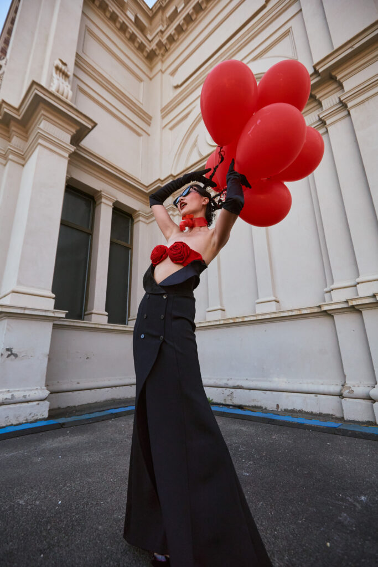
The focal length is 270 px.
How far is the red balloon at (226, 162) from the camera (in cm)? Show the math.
Edges: (234, 142), (221, 189)
Actual size ≈ 33.9 cm
Apparent size = sqrt((234 - 221)^2 + (189 - 142)^2) = 49 px
Distance from the camera = focal length * actual size / apparent size = 270 * 33.9 / 49 = 186.8 cm
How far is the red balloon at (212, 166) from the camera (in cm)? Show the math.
Edges: (216, 148), (216, 191)
Actual size ≈ 32.5 cm
Apparent size = 191 - 148 = 43 px
Distance from the camera = focal length * actual size / apparent size = 270 * 32.5 / 43 = 204.1 cm
